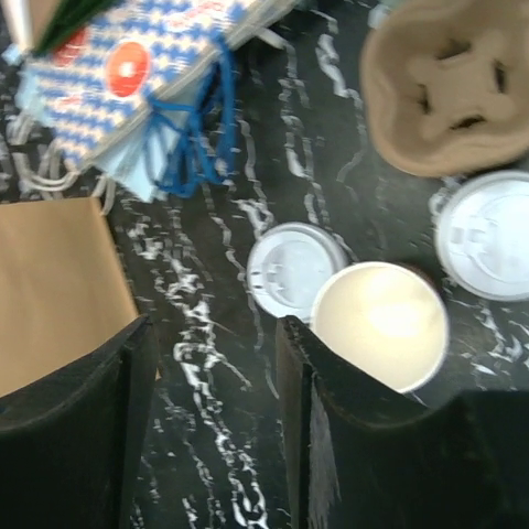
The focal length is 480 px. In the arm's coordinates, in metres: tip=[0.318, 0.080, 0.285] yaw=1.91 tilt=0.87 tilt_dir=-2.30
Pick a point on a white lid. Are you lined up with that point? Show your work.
White lid: pixel (511, 223)
Where the gripper would land if it went straight down: (363, 260)
Offset right in the image ≈ 0.084 m
Offset up in the image ≈ 0.024 m
Image right, in the arm's axes = (cos(yaw), sin(yaw)) = (cos(1.91), sin(1.91)) = (-0.333, 0.943)
Image up, in the arm's axes = (-sin(yaw), cos(yaw)) = (-0.943, -0.333)
Move = offset right · image right + offset up · image up = 0.084 · (-0.333, 0.943) + 0.024 · (-0.943, -0.333) = (-0.051, 0.071) m
New position = tip + move = (0.318, 0.080) + (-0.051, 0.071) = (0.267, 0.151) m
Distance to move = √((-0.051)² + 0.071²) = 0.087 m
Lined up (within 0.02 m)? 0.087 ≥ 0.02, so no
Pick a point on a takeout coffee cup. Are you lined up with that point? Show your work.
Takeout coffee cup: pixel (379, 309)
Where the gripper would land if it went straight down: (363, 260)
Offset right in the image ≈ 0.010 m
Offset up in the image ≈ -0.032 m
Image right, in the arm's axes = (cos(yaw), sin(yaw)) = (cos(1.91), sin(1.91)) = (-0.333, 0.943)
Image up, in the arm's axes = (-sin(yaw), cos(yaw)) = (-0.943, -0.333)
Move = offset right · image right + offset up · image up = 0.010 · (-0.333, 0.943) + (-0.032) · (-0.943, -0.333) = (0.027, 0.020) m
New position = tip + move = (0.318, 0.080) + (0.027, 0.020) = (0.345, 0.100) m
Distance to move = √(0.027² + 0.020²) = 0.034 m
Lined up (within 0.02 m)? 0.034 ≥ 0.02, so no
